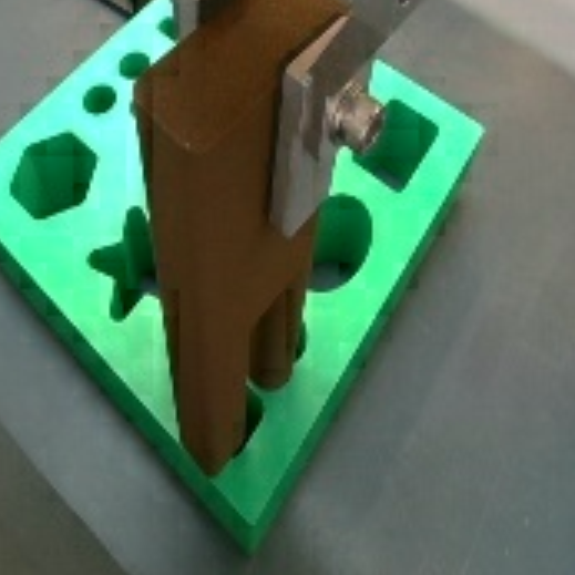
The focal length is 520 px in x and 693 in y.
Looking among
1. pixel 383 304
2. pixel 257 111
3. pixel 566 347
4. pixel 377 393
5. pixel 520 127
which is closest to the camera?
pixel 257 111

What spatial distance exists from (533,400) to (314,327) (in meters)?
0.14

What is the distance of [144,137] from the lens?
0.401 ft

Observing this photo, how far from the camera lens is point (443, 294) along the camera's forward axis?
338 millimetres

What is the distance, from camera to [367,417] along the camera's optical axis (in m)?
0.30

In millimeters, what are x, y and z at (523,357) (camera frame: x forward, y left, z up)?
(324, -137, -30)

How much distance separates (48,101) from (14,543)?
20.2 cm

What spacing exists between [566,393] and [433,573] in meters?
0.12

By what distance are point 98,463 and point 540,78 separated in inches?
15.34

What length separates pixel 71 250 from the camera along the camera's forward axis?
27.2cm

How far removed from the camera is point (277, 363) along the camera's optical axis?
23.2 centimetres

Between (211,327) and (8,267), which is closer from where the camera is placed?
(211,327)

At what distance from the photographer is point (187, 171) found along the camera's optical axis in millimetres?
116

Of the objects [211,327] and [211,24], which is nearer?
[211,24]

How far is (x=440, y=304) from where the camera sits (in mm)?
335

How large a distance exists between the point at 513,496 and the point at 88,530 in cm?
22.1

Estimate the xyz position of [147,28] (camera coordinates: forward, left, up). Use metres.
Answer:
(0.350, 0.097, 0.136)

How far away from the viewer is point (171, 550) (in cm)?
26.2

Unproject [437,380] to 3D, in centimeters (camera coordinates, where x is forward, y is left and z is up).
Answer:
(31.3, -8.5, -4.0)

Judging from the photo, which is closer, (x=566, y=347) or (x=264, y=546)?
(x=264, y=546)

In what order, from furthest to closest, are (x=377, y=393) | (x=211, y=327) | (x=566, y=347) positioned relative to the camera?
1. (x=566, y=347)
2. (x=377, y=393)
3. (x=211, y=327)

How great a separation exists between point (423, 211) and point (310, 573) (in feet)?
0.51

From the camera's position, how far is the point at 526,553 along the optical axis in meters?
0.28
